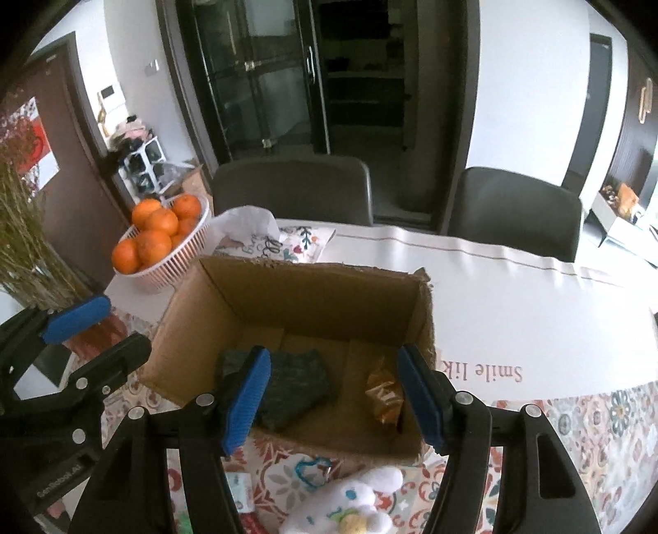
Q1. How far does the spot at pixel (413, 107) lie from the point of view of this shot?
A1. Roughly 108.0 cm.

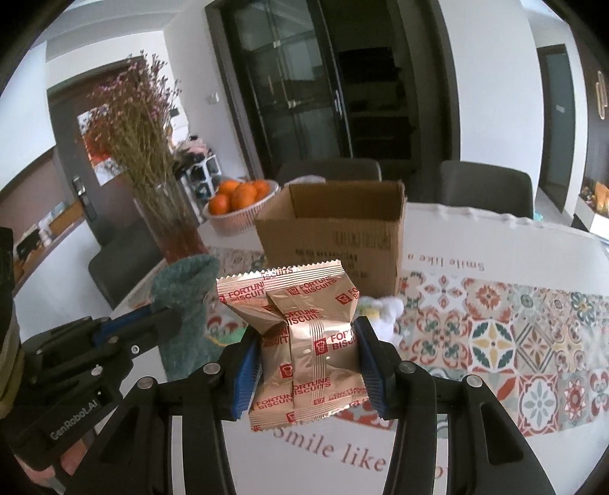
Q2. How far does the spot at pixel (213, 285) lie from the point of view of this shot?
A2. Roughly 15.1 cm.

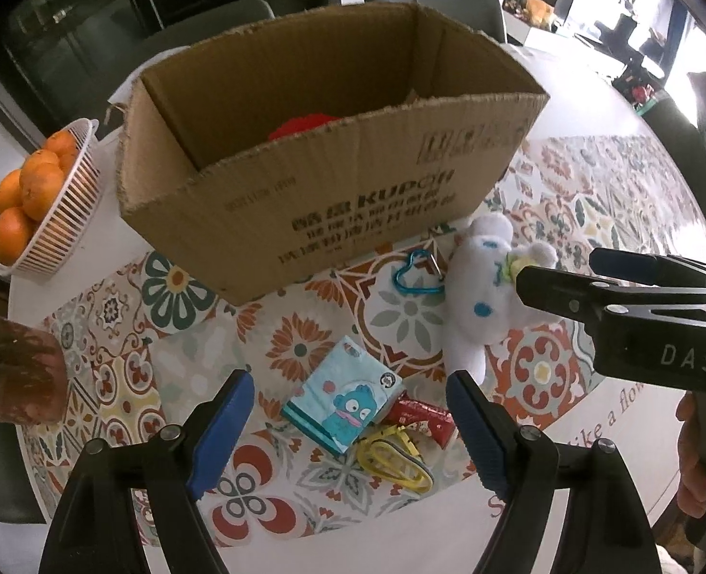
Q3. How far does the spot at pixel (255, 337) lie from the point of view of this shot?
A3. Roughly 22.6 cm.

